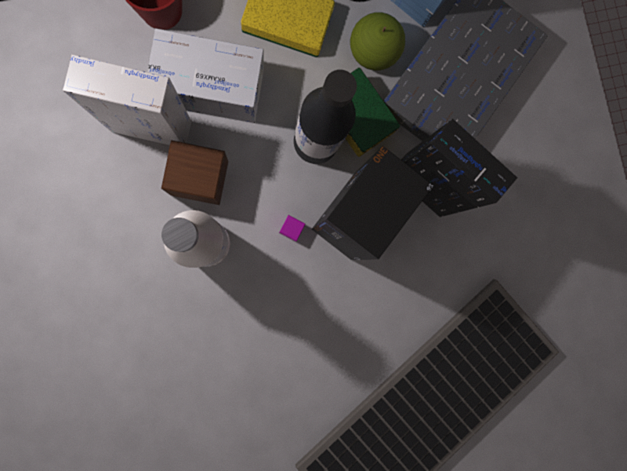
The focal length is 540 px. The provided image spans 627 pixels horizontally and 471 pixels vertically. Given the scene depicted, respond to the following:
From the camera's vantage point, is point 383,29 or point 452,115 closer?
point 383,29

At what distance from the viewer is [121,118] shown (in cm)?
59.8

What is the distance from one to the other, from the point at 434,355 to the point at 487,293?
0.11m

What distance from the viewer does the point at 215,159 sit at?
635 millimetres

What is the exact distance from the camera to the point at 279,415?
699 millimetres

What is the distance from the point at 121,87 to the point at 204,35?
8.67 inches

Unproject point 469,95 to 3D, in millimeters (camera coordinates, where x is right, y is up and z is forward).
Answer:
(204, 184, 709)

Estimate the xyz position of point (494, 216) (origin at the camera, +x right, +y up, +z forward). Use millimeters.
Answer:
(248, 26, 738)

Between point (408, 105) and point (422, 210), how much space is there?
140 millimetres

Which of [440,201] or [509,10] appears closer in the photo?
[440,201]

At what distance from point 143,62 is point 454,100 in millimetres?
408

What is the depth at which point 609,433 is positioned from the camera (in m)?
0.74

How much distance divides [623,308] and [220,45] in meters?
0.64

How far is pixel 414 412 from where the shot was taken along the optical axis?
0.70 m

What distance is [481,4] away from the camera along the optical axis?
71.7cm

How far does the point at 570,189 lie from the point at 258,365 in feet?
1.61

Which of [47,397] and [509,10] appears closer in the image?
[47,397]

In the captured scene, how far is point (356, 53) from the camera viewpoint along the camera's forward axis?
0.69 metres

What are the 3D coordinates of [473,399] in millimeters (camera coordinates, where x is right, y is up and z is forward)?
(210, -215, 706)

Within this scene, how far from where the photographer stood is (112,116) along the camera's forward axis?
0.60 meters

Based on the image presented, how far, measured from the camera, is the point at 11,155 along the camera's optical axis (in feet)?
2.24
